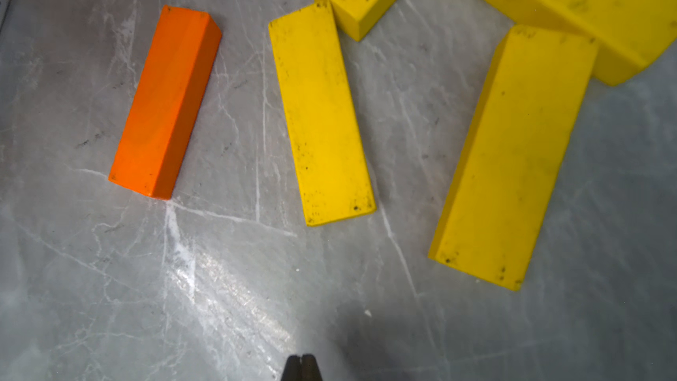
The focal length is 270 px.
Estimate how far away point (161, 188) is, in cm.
13.5
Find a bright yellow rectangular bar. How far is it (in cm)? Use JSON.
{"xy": [360, 3], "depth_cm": 11.5}
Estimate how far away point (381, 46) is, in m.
0.126
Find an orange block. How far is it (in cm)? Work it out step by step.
Position in the image: (175, 74)
Opposite edges: (137, 192), (196, 11)
Size in pixels = sqrt((196 - 137)**2 + (192 - 11)**2) = 190 px
Physical size ~ 8.9 cm
Depth = focal length * physical size / size in pixels = 270 * 8.9 / 190 = 12.6 cm
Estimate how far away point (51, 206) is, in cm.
16.0
